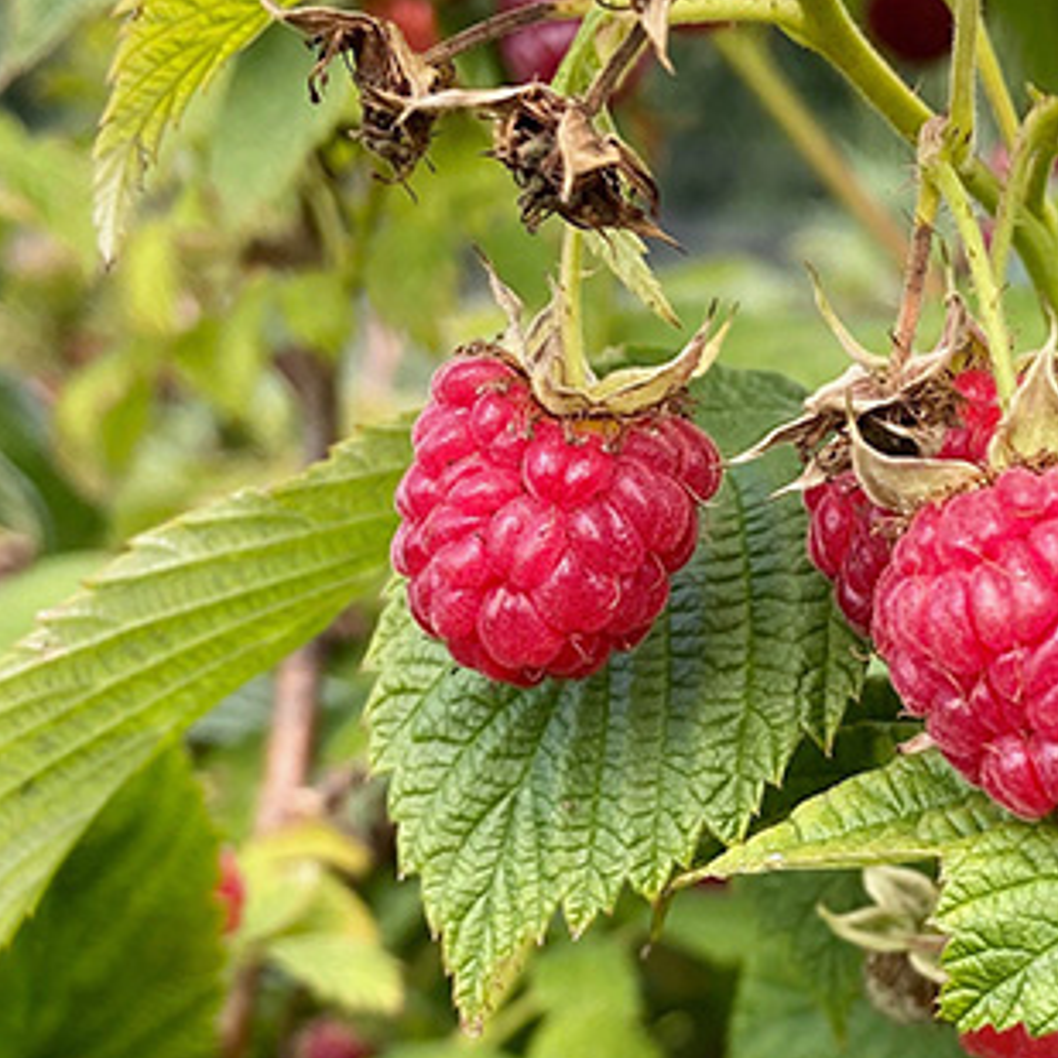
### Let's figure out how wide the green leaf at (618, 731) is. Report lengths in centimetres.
3.2 cm

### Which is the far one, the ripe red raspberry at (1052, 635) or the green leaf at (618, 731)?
The green leaf

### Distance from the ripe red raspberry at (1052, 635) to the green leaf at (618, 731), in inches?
1.6 in

